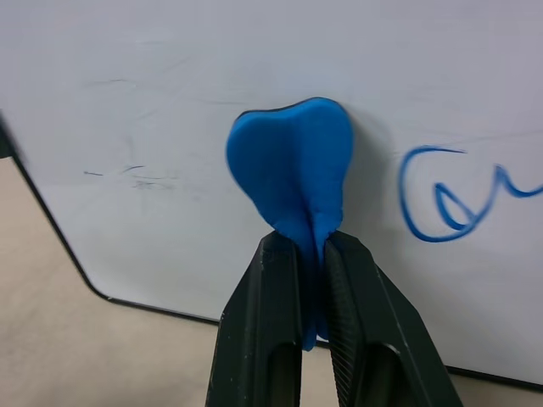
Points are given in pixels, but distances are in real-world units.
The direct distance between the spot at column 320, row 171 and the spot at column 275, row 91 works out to 2.7 centimeters.
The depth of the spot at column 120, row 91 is 10.5 centimeters.
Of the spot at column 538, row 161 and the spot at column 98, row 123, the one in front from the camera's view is the spot at column 538, row 161.
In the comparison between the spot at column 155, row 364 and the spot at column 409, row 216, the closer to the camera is the spot at column 409, row 216.
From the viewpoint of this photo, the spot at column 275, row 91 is 9.3 centimeters away.
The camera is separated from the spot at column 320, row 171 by 8.5 centimeters.
